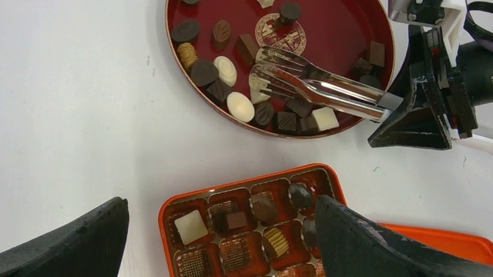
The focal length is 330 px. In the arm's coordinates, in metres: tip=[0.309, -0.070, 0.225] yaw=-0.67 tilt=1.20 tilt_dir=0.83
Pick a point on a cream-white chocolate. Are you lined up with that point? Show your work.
Cream-white chocolate: pixel (223, 63)
Going straight down, the gripper lands at: (190, 237)
Offset right in the picture ≈ 0.035 m
Offset up in the picture ≈ 0.204 m
Picture right, in the arm's axes = (cos(yaw), sin(yaw)) = (cos(-0.67), sin(-0.67)) = (0.784, -0.621)
Picture up, in the arm's axes = (-sin(yaw), cos(yaw)) = (0.621, 0.784)
Move = offset right * picture right + offset up * picture up = 0.035 * (0.784, -0.621) + 0.204 * (0.621, 0.784) = (0.154, 0.138) m
Goal = tip + move = (0.309, -0.070) + (0.154, 0.138) = (0.463, 0.068) m
Length of the move = sqrt(0.154^2 + 0.138^2) = 0.207 m
Lined up (within 0.02 m)? 0.207 >= 0.02, so no
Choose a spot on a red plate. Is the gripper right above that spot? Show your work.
Red plate: pixel (343, 21)
Going straight down, the gripper lands at: (190, 237)
Offset right in the picture ≈ 0.209 m
Offset up in the picture ≈ 0.298 m
Picture right, in the arm's axes = (cos(yaw), sin(yaw)) = (cos(-0.67), sin(-0.67)) = (0.784, -0.621)
Picture up, in the arm's axes = (-sin(yaw), cos(yaw)) = (0.621, 0.784)
Move = offset right * picture right + offset up * picture up = 0.209 * (0.784, -0.621) + 0.298 * (0.621, 0.784) = (0.349, 0.104) m
Goal = tip + move = (0.309, -0.070) + (0.349, 0.104) = (0.658, 0.034) m
Length of the move = sqrt(0.349^2 + 0.104^2) = 0.364 m
Lined up (within 0.02 m)? 0.364 >= 0.02, so no
